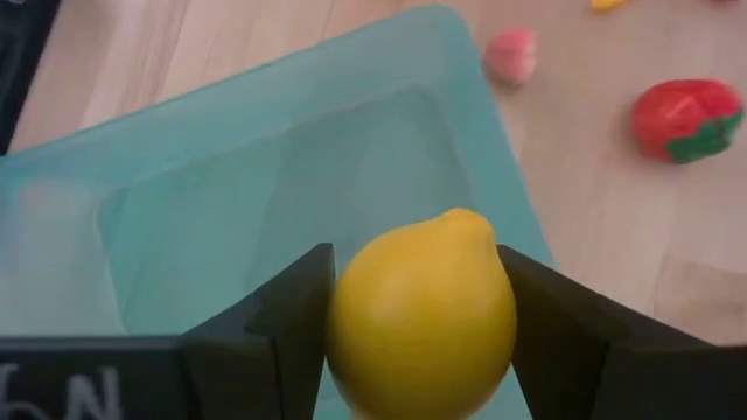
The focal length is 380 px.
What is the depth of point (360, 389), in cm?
7.8
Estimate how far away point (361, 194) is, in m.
0.23
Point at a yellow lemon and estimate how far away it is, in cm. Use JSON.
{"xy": [423, 314], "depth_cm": 7.3}
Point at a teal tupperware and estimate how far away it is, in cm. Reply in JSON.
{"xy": [210, 222], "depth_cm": 23.5}
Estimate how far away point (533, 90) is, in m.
0.23
